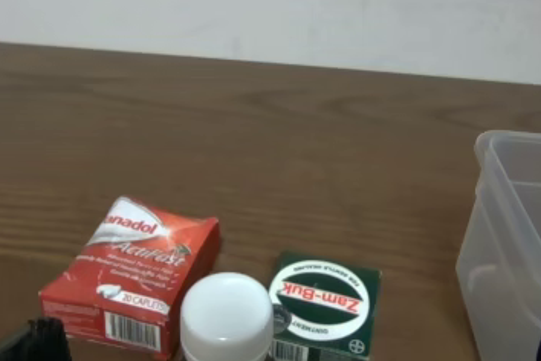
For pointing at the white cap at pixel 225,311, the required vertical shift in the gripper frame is down.
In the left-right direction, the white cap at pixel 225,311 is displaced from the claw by 21 millimetres left.
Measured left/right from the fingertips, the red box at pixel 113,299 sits 91 millimetres left.
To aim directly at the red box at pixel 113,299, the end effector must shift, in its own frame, down.
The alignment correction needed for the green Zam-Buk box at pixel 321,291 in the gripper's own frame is 17 millimetres right and 115 millimetres down.
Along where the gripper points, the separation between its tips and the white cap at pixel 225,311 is 51 millimetres.
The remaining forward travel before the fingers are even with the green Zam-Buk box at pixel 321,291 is 149 millimetres.
